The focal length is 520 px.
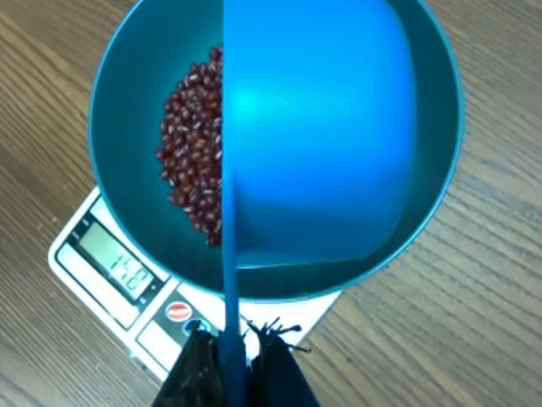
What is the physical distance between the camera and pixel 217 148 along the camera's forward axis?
0.273m

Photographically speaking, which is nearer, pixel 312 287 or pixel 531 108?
pixel 312 287

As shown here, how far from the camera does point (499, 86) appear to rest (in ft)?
1.052

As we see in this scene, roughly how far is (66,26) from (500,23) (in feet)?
0.960

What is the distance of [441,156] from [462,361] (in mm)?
141

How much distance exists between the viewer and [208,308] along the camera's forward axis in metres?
0.305

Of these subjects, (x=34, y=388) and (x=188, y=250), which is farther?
(x=34, y=388)

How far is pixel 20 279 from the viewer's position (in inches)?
13.44

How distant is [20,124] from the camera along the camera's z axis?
0.354 m

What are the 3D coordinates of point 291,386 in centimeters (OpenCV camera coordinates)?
(0.3, 2.5, 7.3)

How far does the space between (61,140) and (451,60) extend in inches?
10.07

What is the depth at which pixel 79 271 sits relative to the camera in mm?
321

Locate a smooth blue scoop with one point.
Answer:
[322, 108]

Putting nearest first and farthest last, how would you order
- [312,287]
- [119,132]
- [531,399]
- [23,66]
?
1. [312,287]
2. [119,132]
3. [531,399]
4. [23,66]

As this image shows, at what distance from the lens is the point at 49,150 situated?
1.146 feet

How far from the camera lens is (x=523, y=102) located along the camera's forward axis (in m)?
0.318

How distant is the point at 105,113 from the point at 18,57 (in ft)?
0.539

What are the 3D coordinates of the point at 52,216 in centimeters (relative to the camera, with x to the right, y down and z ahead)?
(-14.7, 0.8, 34.4)
